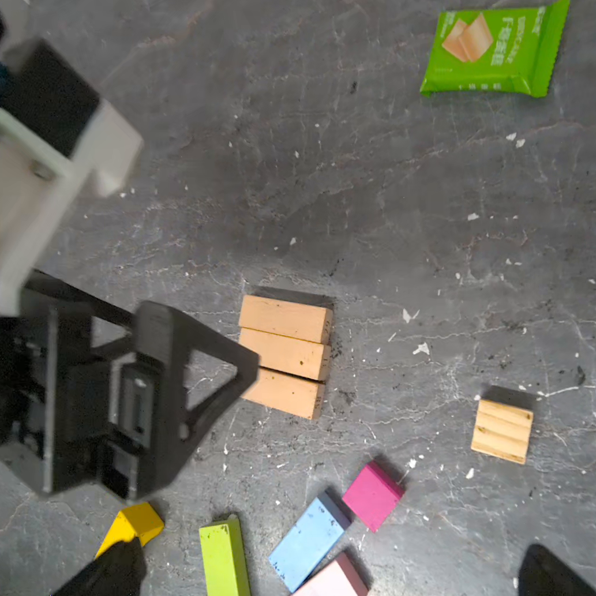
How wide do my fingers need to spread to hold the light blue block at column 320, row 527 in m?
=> 0.03 m
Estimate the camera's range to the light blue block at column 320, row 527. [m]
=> 0.27 m
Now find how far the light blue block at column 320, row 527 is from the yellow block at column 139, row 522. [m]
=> 0.17 m
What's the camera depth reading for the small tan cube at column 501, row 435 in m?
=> 0.23 m
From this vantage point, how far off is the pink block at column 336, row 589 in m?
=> 0.26 m
